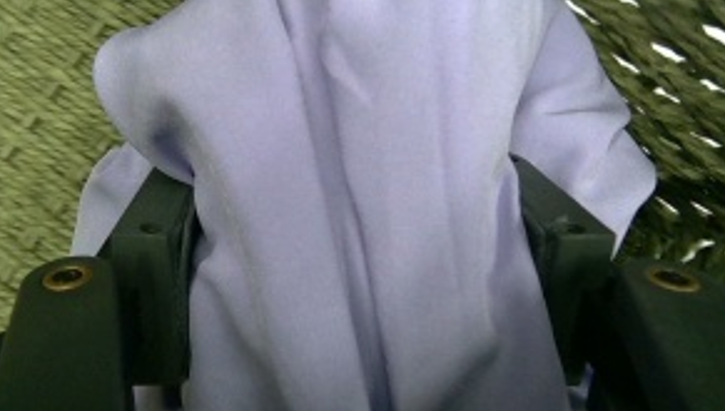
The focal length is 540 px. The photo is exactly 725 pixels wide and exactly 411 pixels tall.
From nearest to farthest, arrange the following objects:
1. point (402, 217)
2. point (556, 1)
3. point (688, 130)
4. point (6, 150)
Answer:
point (402, 217) < point (556, 1) < point (688, 130) < point (6, 150)

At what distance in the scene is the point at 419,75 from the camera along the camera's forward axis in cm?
7.3

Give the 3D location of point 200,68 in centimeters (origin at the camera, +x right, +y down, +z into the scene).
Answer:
(-2.3, -2.0, 7.4)

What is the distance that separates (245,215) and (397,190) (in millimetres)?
21

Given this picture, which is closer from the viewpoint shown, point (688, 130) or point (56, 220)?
point (688, 130)

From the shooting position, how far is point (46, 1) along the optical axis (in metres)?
0.162

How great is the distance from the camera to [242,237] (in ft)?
0.240

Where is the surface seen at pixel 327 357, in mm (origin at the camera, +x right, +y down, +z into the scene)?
(-5, 20, 72)

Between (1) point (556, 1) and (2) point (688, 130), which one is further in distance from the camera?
(2) point (688, 130)

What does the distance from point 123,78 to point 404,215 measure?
0.049 meters

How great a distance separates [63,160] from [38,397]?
0.133 meters

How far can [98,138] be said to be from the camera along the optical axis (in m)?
0.164

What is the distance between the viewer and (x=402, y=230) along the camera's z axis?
73 mm

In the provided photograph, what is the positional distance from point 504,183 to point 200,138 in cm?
4.4

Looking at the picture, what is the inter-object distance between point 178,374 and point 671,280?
0.069 metres

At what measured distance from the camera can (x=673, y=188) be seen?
0.159m

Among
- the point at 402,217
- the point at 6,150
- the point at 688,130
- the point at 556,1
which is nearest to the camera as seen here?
the point at 402,217

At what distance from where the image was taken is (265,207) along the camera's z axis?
0.237ft

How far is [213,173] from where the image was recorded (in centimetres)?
7.4

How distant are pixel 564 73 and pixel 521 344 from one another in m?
0.045

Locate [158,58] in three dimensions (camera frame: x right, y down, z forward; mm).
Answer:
(-30, -22, 76)

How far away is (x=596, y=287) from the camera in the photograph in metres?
0.082

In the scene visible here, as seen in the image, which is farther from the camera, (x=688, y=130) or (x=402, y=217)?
(x=688, y=130)
